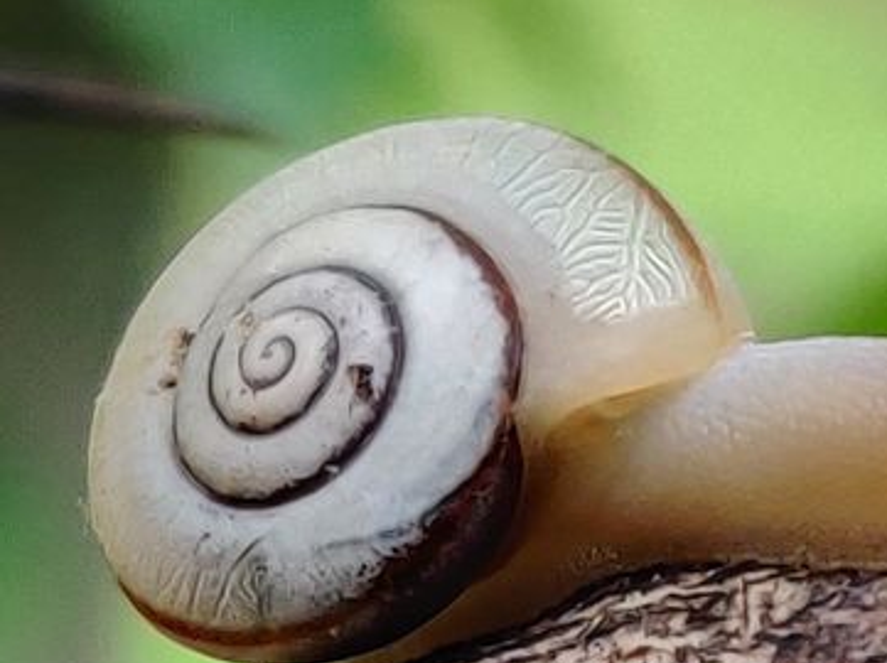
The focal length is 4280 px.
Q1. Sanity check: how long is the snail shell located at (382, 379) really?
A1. about 0.6 inches

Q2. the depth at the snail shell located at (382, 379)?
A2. about 3.8 inches

